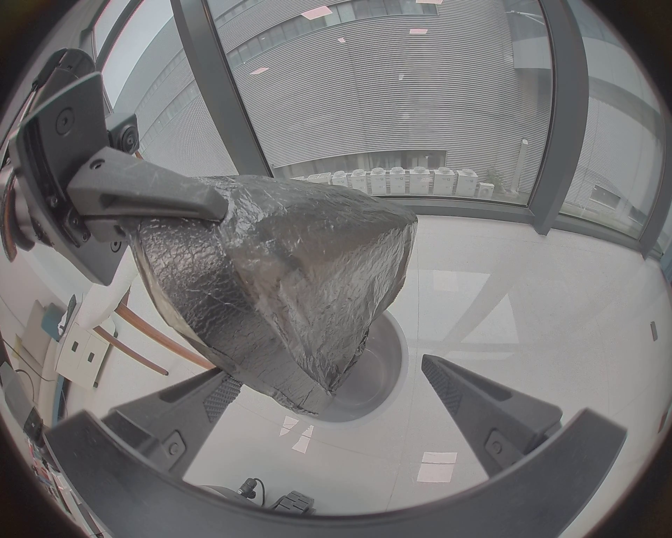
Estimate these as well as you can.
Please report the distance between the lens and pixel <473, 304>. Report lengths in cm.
~49.2 cm

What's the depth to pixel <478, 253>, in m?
~0.599 m

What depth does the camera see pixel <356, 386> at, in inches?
~17.3 in

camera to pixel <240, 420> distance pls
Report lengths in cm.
~42.3 cm

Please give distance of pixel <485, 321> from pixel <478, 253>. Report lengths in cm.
~28.9 cm

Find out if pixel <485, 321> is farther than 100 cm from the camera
no

